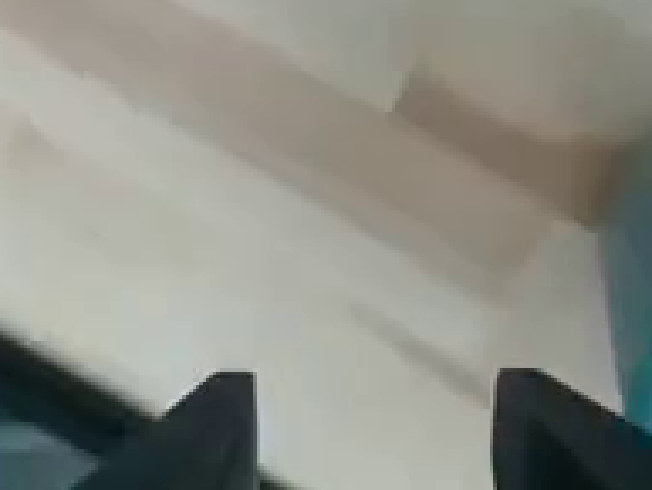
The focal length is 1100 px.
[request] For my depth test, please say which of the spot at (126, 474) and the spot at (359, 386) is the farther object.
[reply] spot at (359, 386)
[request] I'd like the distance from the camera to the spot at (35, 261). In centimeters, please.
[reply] 27.6
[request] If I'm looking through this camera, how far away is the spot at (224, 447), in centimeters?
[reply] 8.6
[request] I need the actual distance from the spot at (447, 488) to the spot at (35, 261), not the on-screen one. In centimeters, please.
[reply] 11.9
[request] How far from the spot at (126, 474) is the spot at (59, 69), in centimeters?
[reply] 19.8
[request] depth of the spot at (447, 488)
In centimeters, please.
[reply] 28.2
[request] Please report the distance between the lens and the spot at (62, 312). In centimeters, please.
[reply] 28.0
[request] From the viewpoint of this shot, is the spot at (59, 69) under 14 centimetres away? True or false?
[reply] false
